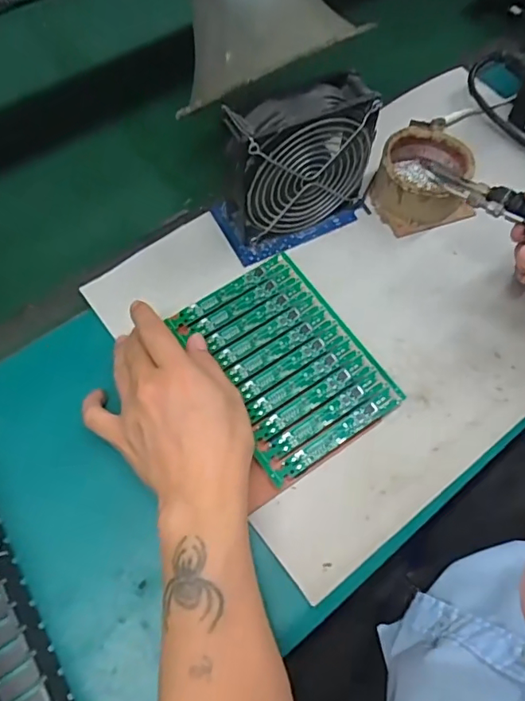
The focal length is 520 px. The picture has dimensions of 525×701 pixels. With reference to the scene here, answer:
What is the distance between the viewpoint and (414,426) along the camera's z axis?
0.400 meters

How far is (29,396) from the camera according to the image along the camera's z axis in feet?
1.353

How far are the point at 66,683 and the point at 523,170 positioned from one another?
1.967 ft

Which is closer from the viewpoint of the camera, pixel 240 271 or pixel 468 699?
pixel 468 699

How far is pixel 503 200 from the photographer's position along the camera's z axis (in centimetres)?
40.9

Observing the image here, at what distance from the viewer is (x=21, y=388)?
0.416m

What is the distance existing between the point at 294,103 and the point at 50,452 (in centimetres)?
31.4

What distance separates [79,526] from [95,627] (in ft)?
0.218

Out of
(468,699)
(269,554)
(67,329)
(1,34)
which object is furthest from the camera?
(1,34)

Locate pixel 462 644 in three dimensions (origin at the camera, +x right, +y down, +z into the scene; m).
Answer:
(0.137, 0.201, 0.347)

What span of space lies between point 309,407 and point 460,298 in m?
0.182

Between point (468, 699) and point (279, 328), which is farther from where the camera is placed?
point (279, 328)

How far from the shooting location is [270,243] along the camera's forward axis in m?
0.474

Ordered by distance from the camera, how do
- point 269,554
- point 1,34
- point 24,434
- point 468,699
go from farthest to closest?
point 1,34 > point 24,434 > point 269,554 > point 468,699

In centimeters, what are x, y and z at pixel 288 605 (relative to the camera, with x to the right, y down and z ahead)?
(1.8, 17.1, 34.6)

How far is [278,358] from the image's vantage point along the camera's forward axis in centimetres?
41.4

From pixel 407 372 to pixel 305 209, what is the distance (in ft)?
0.557

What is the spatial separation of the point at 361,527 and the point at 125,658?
17.6 cm

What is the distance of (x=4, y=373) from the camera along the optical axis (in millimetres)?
421

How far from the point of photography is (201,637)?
28.9cm

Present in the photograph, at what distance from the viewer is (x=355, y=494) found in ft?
1.234

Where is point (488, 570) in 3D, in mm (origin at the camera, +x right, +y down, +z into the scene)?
(190, 185, 429)

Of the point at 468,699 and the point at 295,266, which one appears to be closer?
the point at 468,699
